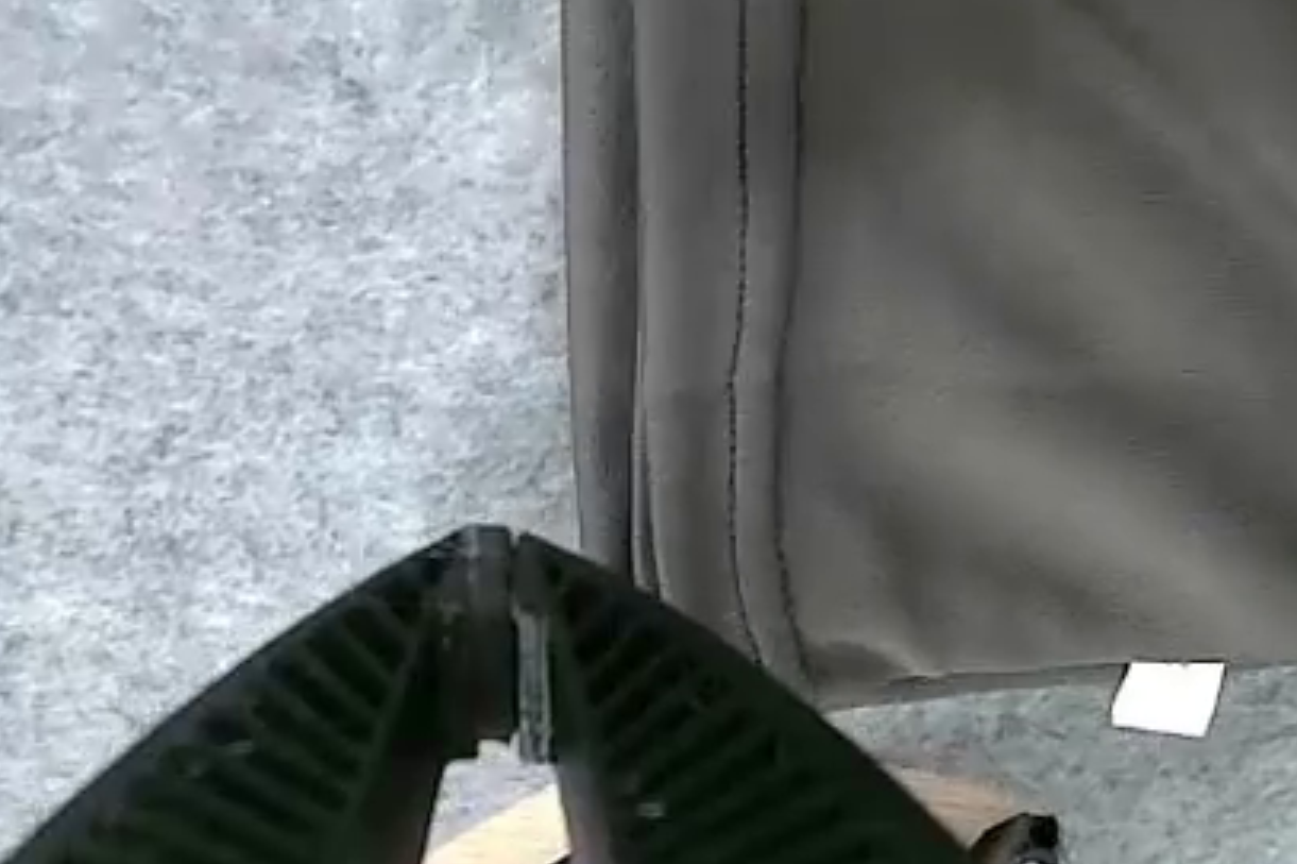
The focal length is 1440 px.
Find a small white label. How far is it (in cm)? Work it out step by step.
Position in the image: (1167, 696)
Edge pixels: (1113, 701), (1215, 701)
Apparent span = 1215 - 1113 = 102 px
True span ≈ 1.7 cm
Depth = focal length · true span / apparent span = 1440 · 1.7 / 102 = 24.0 cm
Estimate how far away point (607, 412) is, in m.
0.188
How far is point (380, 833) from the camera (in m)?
0.099
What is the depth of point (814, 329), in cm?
18.3
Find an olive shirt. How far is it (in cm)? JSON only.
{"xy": [1107, 141], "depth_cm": 17.1}
